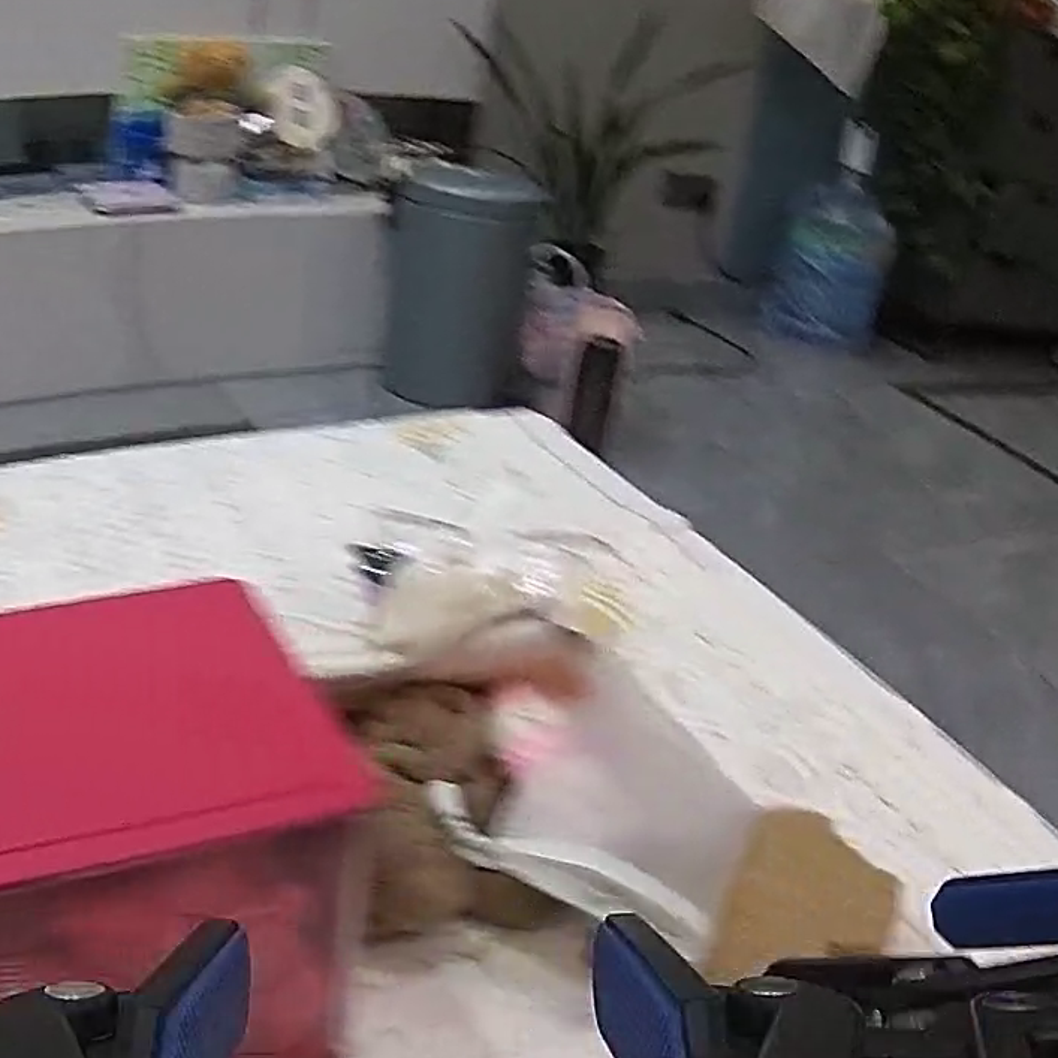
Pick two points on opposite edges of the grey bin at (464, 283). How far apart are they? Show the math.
Physical size ≈ 23.4 cm
Edges: (388, 277), (527, 298)
Size in the image = √((527 − 388)² + (298 − 277)²) = 141 px
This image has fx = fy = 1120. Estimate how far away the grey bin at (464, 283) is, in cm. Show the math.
Depth = focal length × physical size ÷ size in the image = 1120 × 23.4 ÷ 141 = 185.9 cm
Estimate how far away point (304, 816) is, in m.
0.264
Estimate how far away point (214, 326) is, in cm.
178.6
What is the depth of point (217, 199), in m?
1.748
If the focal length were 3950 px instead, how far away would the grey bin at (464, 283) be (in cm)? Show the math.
Depth = focal length × physical size ÷ size in the image = 3950 × 23.4 ÷ 141 = 655.5 cm
